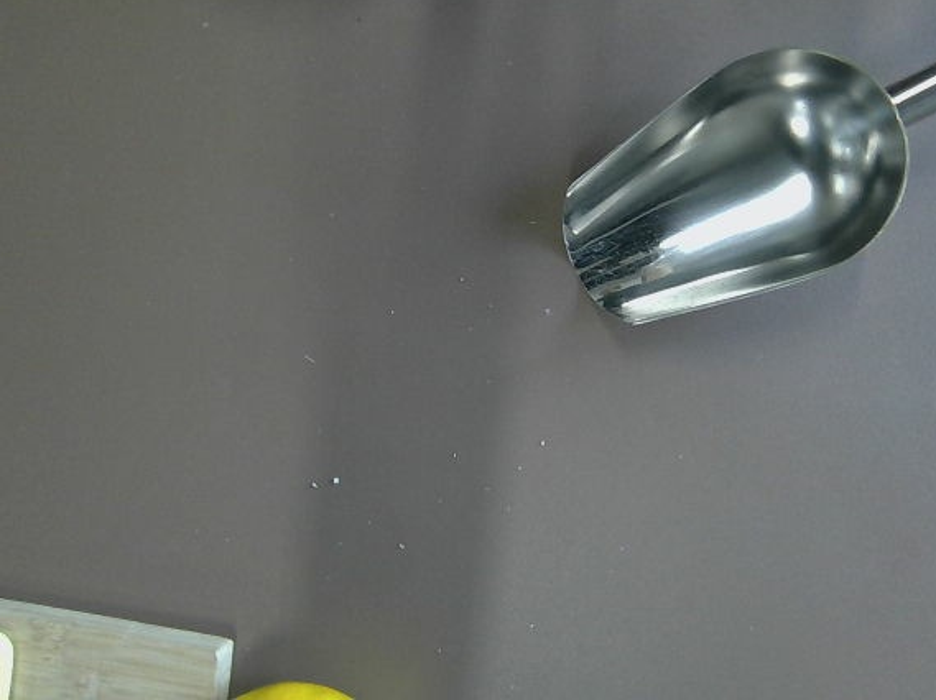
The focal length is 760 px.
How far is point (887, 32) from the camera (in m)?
0.35
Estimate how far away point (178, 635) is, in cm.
36.9
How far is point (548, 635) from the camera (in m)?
0.36
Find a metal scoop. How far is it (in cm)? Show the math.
Pixel: (739, 183)
Endpoints: (776, 51), (858, 250)
Apparent size = √((858 − 776)² + (250 − 51)²) = 215 px
Real size ≈ 9.0 cm
Depth = focal length × real size / apparent size = 760 × 9.0 / 215 = 31.8 cm
